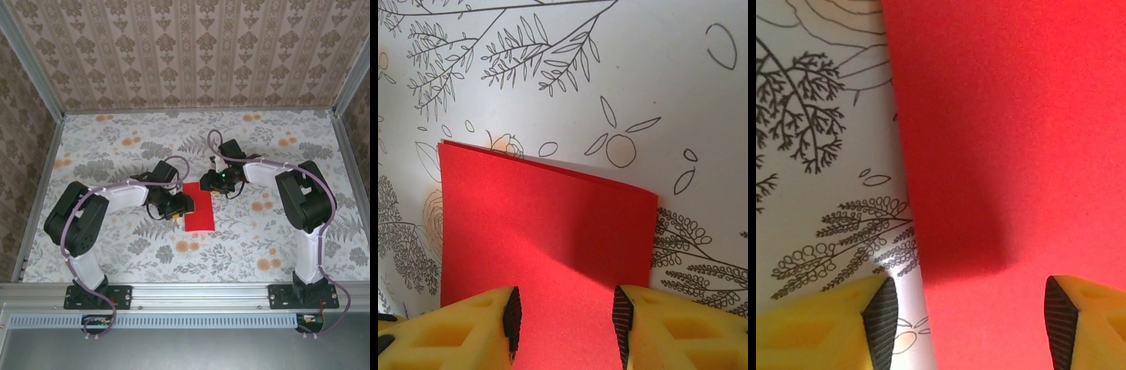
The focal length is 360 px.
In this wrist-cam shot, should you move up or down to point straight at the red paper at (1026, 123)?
up
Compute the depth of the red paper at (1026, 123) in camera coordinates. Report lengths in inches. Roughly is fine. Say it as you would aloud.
four inches
